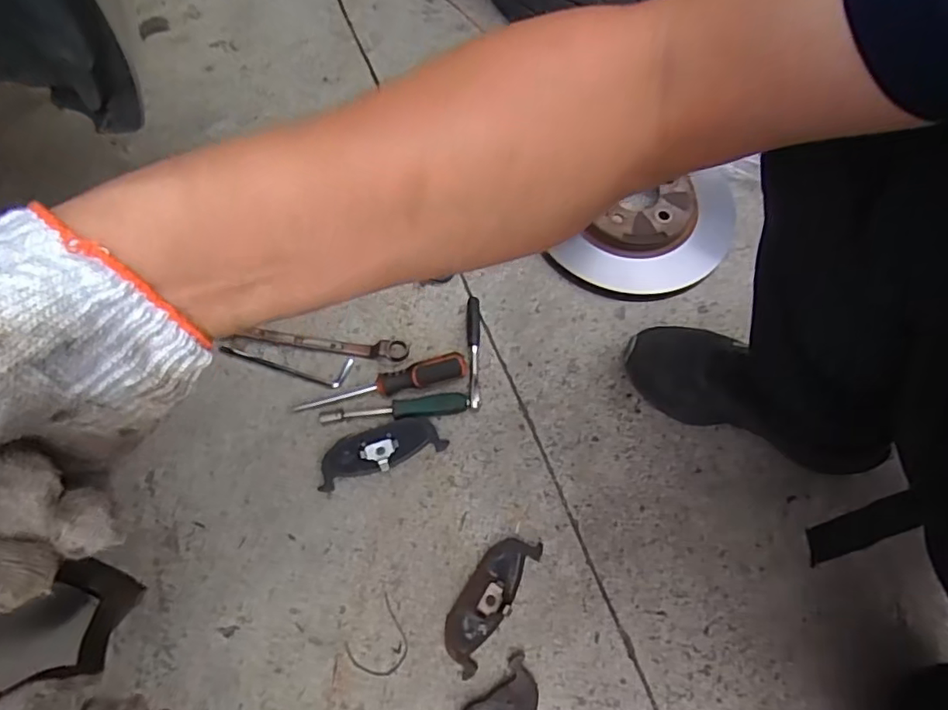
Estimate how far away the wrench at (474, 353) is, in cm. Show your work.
Opposite edges: (474, 296), (473, 411)
True span parallel to the image plane ≈ 13.5 cm
Span in the image = √((474 − 473)² + (411 − 296)²) = 115 px
Focal length ≈ 590 px
Distance = focal length × true span / span in the image = 590 × 13.5 / 115 = 69.3 cm
